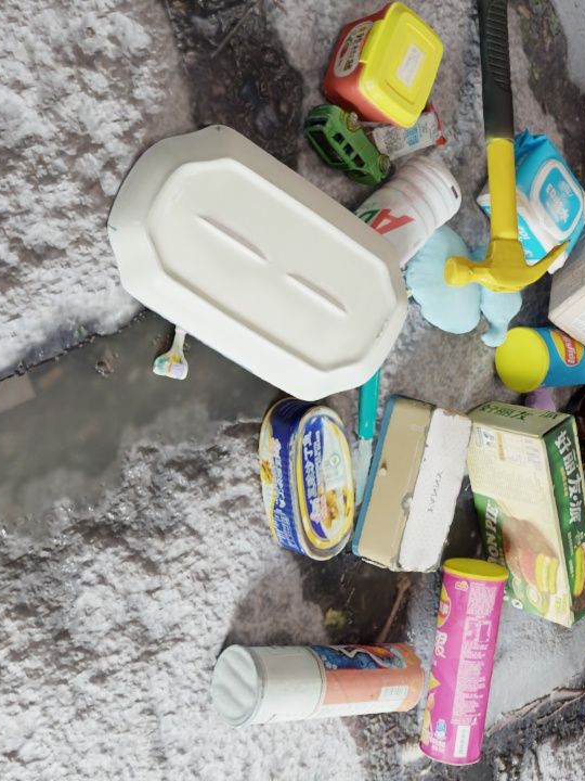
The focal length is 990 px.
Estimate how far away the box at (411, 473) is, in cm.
99.7
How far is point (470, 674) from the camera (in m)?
1.049
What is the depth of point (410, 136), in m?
0.938
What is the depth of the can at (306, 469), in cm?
91.5
